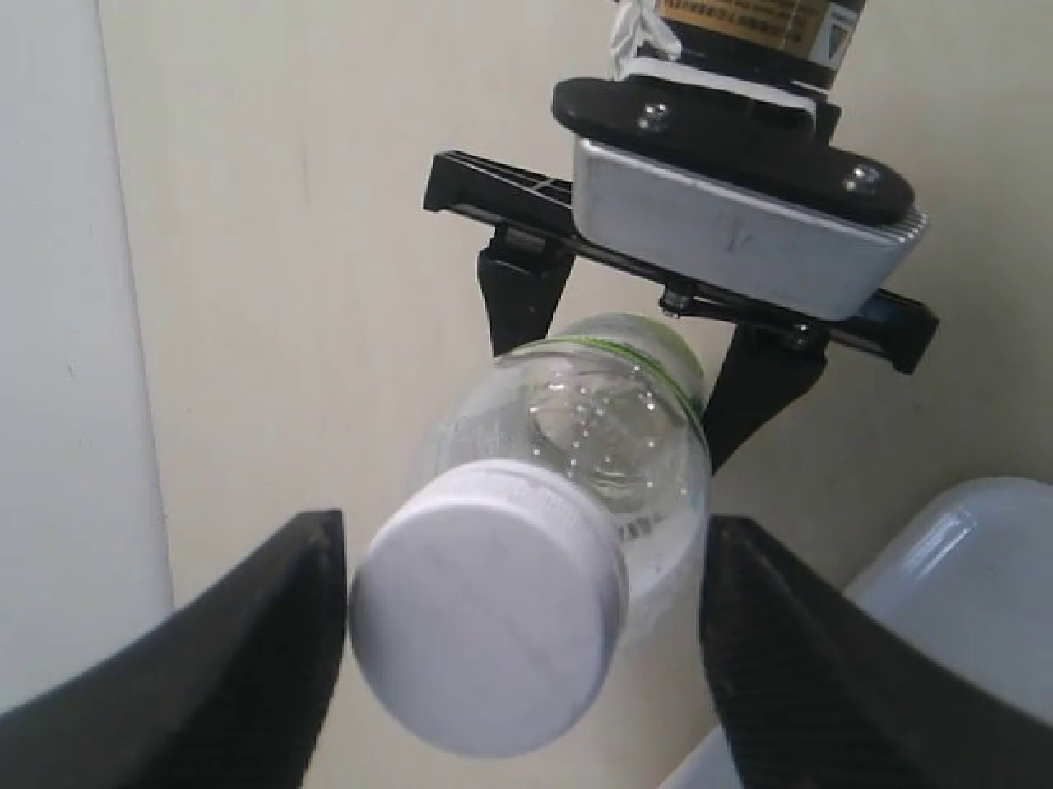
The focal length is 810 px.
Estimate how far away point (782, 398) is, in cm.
25.0
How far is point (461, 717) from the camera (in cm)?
10.8
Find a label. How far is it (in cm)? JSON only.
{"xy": [813, 32], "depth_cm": 21.4}
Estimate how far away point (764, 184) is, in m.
0.167
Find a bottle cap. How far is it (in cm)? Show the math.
Pixel: (487, 590)
Opposite edges: (440, 745), (533, 466)
Apparent size = sqrt((533 - 440)^2 + (745 - 466)^2) = 294 px
Real size: about 3.9 cm
Depth = focal length * real size / apparent size = 810 * 3.9 / 294 = 10.7 cm
